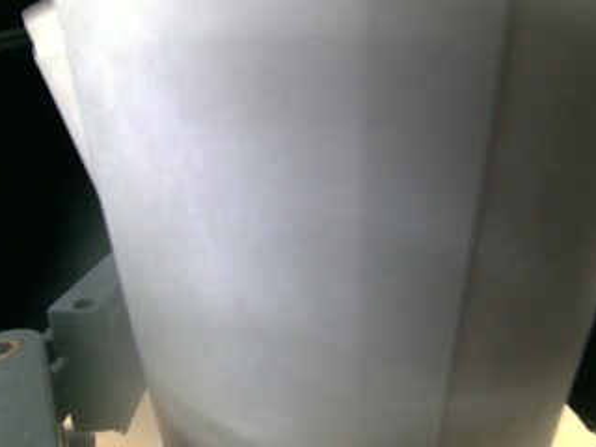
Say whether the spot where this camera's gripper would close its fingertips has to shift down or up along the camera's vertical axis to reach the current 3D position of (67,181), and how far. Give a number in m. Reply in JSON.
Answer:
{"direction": "up", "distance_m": 0.135}

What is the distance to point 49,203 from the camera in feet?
3.943

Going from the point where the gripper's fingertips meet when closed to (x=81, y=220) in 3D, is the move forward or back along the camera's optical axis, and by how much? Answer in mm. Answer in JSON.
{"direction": "forward", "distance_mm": 1168}

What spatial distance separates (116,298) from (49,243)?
1.359m

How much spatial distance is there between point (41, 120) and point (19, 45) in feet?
0.641

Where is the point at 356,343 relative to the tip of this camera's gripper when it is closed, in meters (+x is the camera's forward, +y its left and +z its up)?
(-0.066, 0.002, -0.007)

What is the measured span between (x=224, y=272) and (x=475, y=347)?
0.101ft

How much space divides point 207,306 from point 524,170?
0.038m

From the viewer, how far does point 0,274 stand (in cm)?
113.5

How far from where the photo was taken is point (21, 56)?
3.534 feet

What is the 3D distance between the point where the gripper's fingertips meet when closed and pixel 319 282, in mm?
69

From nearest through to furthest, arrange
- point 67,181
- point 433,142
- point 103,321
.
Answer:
point 433,142 < point 103,321 < point 67,181

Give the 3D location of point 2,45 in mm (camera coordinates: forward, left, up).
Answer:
(1042, 765, 461)

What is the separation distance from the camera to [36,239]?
3.910 ft

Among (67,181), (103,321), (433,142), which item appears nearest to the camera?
(433,142)

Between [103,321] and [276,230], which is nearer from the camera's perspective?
[276,230]

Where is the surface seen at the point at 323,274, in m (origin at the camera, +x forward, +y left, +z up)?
(0.043, -0.003, -0.005)

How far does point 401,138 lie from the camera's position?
37 mm

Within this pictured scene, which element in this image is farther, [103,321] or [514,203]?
[103,321]

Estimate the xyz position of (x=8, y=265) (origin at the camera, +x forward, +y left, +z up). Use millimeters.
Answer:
(1148, 825, -119)

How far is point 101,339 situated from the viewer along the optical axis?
6.6 centimetres

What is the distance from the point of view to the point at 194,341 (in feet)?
0.177

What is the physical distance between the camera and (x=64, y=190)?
122.8cm

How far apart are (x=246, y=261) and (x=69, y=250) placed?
4.653 ft

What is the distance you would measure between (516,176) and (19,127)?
4.456 feet

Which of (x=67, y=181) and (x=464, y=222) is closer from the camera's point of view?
(x=464, y=222)

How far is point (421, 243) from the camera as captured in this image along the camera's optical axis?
0.041 meters
